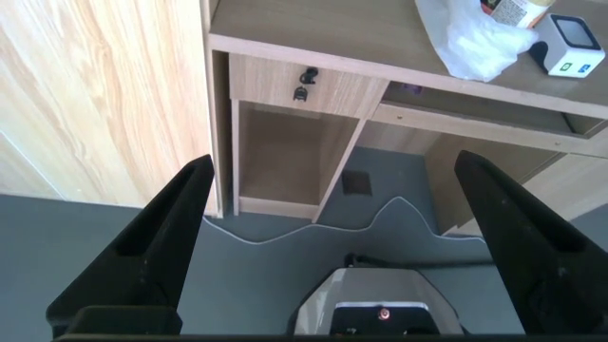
camera to the bag at (475, 38) distance pls
A) 12 inches
B) 19 inches
B
Now determine: the spot at pixel (52, 171) or the spot at pixel (427, 190), which is farther from the camera?
A) the spot at pixel (52, 171)
B) the spot at pixel (427, 190)
B
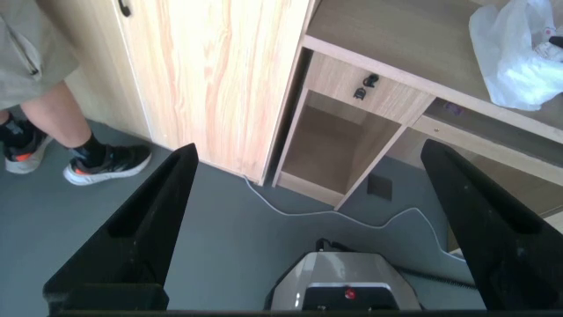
camera to the bag at (519, 53) distance pls
A) 46 inches
B) 22 inches
C) 99 inches
D) 10 inches
B
Now determine: the spot at pixel (486, 99) or the spot at pixel (91, 45), which is farther from the camera?
A) the spot at pixel (486, 99)
B) the spot at pixel (91, 45)
B
